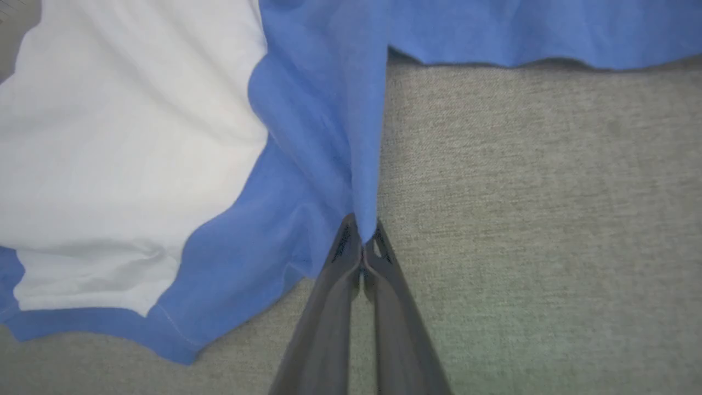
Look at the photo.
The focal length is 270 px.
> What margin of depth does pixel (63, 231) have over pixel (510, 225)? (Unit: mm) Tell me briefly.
38 mm, approximately.
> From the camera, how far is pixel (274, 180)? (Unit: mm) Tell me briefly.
I'd say 146 mm.
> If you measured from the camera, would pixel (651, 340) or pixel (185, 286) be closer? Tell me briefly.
Pixel (651, 340) is closest.
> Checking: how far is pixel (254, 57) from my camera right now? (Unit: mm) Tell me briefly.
Pixel (254, 57) sits about 155 mm away.
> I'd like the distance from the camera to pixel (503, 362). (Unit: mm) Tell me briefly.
Approximately 116 mm.
